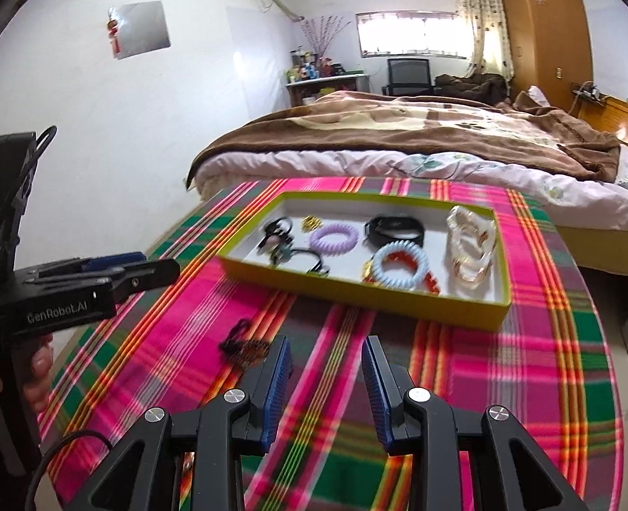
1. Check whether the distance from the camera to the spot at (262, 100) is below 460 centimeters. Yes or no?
Yes.
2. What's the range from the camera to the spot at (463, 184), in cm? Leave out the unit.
38.2
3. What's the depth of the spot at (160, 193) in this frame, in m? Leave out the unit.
1.348
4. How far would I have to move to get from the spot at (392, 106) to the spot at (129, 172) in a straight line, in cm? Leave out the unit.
140.8
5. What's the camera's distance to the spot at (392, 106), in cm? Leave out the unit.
121.8
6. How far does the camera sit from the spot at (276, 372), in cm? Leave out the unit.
9.1
